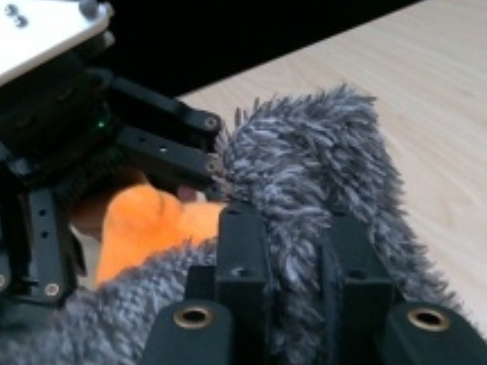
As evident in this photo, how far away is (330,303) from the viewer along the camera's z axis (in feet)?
0.26

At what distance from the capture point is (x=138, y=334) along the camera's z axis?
8.5 centimetres

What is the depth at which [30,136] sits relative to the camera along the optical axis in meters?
0.20

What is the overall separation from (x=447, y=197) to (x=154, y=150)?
7.67 inches

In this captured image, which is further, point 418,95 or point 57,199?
point 418,95

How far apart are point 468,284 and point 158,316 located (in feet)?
0.73

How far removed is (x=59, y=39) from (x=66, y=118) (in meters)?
0.04

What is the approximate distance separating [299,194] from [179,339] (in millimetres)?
42

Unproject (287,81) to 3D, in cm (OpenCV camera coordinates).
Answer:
(4.6, -10.4, 51.7)

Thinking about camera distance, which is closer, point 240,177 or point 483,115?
point 240,177

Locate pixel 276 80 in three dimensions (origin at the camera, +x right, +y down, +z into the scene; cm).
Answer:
(3.5, -10.9, 52.9)

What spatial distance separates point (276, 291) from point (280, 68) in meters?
0.49

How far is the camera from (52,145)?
8.20 inches

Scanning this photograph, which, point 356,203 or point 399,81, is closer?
point 356,203

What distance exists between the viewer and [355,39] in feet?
1.84

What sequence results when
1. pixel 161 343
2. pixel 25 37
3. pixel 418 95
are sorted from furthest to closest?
pixel 418 95
pixel 25 37
pixel 161 343

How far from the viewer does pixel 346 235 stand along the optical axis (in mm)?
86

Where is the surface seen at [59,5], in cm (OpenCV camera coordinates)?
(-6.5, -6.3, 17.5)

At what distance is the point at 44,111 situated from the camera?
199mm

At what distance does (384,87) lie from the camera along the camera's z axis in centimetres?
45.0

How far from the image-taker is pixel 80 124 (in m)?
0.21

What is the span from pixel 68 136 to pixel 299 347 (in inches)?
6.37

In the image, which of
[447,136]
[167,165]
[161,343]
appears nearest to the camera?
[161,343]
